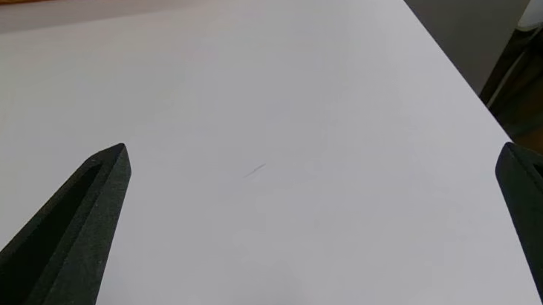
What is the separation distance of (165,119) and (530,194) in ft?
0.992

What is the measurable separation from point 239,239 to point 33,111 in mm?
192

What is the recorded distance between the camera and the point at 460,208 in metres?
0.331

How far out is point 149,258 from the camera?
0.295 m

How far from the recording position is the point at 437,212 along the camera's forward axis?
32.7 centimetres

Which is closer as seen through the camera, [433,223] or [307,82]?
[433,223]

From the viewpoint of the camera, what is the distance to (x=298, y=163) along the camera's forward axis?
348 millimetres

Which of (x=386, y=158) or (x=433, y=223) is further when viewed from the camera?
(x=386, y=158)

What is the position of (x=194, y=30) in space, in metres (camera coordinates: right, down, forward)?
(-0.069, -0.110, 0.439)

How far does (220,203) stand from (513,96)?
4.811 ft

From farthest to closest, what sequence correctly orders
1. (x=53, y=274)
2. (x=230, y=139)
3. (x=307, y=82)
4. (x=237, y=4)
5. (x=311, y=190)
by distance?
1. (x=237, y=4)
2. (x=307, y=82)
3. (x=230, y=139)
4. (x=311, y=190)
5. (x=53, y=274)

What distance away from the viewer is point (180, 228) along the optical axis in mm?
309

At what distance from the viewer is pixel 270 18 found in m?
0.457

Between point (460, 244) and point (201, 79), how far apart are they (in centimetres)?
23.4

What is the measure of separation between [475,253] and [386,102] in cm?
14.1

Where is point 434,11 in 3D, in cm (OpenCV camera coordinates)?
(33.8, -29.1, 101.4)

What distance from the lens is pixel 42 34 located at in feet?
1.395

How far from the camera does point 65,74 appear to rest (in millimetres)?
395

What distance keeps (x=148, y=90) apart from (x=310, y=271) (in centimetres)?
19.6

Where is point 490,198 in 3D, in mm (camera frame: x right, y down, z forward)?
(154, 33, 337)

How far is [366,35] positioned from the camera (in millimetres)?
448

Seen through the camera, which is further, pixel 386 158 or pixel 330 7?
pixel 330 7

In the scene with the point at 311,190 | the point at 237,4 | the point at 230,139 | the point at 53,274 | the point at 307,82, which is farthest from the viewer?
the point at 237,4
